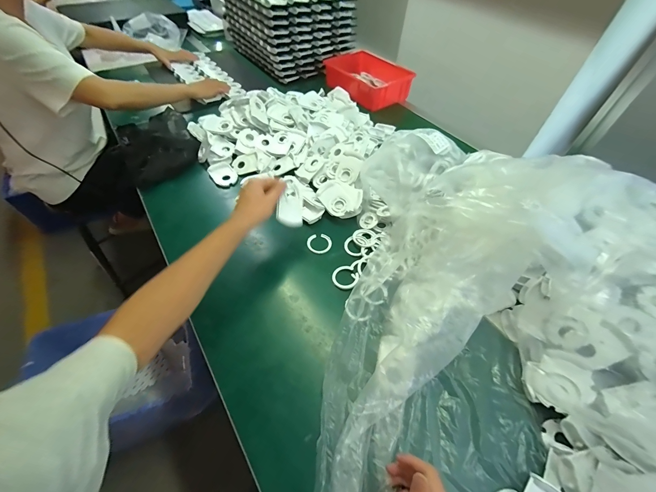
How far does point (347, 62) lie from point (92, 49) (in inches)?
44.57

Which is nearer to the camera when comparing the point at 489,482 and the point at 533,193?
the point at 489,482

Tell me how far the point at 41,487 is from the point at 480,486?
46.6 cm

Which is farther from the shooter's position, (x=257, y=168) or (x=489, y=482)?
(x=257, y=168)

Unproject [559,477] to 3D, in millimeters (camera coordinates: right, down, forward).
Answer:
(299, 299, 367)

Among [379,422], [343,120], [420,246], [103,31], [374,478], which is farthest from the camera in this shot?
[103,31]

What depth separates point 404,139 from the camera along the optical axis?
0.686 meters

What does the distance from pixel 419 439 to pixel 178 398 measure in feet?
2.880

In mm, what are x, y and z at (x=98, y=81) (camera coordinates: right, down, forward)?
(-648, -463, 803)

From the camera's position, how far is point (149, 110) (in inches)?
37.26

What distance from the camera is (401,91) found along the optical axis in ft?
3.432

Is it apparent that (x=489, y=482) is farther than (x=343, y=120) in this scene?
No

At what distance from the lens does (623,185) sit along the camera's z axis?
1.687 ft

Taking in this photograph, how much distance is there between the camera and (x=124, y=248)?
167.9 centimetres

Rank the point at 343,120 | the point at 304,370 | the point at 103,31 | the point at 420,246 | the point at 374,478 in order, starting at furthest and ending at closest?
the point at 103,31 > the point at 343,120 > the point at 420,246 > the point at 304,370 > the point at 374,478

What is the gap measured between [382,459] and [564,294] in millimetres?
362

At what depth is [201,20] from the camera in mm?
1699

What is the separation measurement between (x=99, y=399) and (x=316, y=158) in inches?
25.36

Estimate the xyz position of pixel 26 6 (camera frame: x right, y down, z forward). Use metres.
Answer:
(-0.879, -0.700, 0.830)

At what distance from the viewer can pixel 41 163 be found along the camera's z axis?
93.8cm

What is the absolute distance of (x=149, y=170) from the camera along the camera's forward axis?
0.725m

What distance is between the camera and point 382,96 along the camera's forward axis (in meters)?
1.008

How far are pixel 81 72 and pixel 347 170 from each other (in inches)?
30.26
